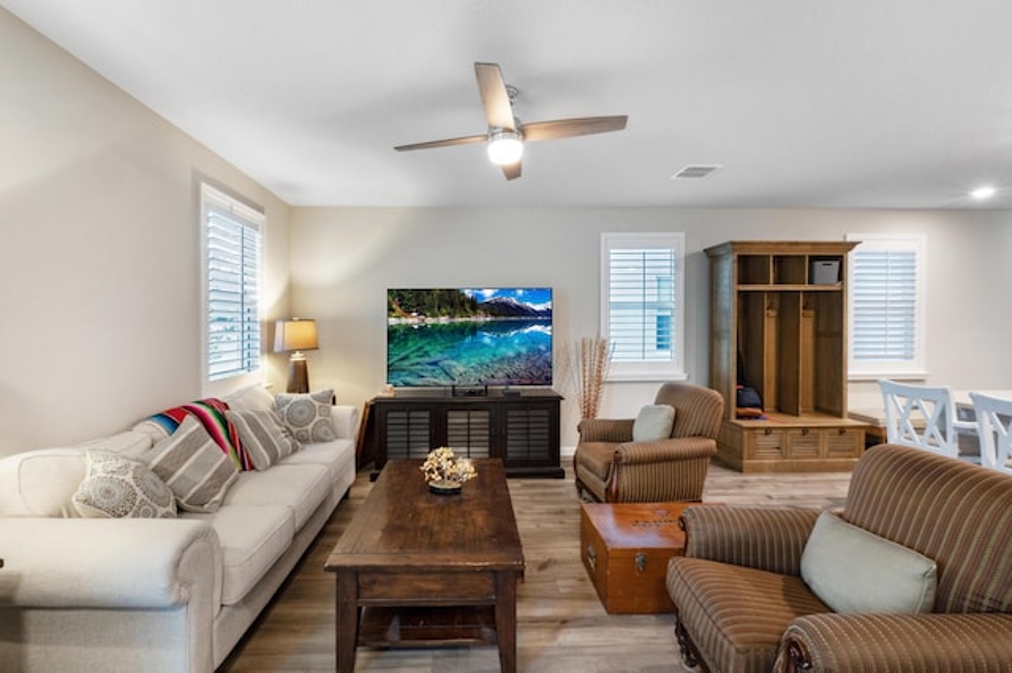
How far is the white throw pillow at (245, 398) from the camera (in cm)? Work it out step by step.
Edge pixels: (222, 398), (275, 400)
Physical span ≈ 37.6 cm
Span in pixels = sqrt((275 - 222)^2 + (400 - 398)^2) = 53 px
Focal length ≈ 490 px
Depth = focal length * physical span / span in pixels = 490 * 37.6 / 53 = 347.6 cm
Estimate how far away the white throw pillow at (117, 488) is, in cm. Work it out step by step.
Edge pixels: (70, 500), (175, 502)
Physical span ≈ 39.7 cm
Span in pixels = sqrt((175 - 70)^2 + (502 - 500)^2) = 105 px
Depth = focal length * physical span / span in pixels = 490 * 39.7 / 105 = 185.3 cm
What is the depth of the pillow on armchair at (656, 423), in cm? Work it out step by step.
Edge pixels: (633, 423), (674, 423)
Physical span ≈ 30.0 cm
Span in pixels = 674 - 633 = 41 px
Depth = focal length * physical span / span in pixels = 490 * 30.0 / 41 = 358.5 cm
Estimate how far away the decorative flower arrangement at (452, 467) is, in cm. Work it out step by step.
Edge pixels: (420, 468), (475, 468)
Physical span ≈ 29.3 cm
Span in pixels = 475 - 420 = 55 px
Depth = focal length * physical span / span in pixels = 490 * 29.3 / 55 = 261.0 cm
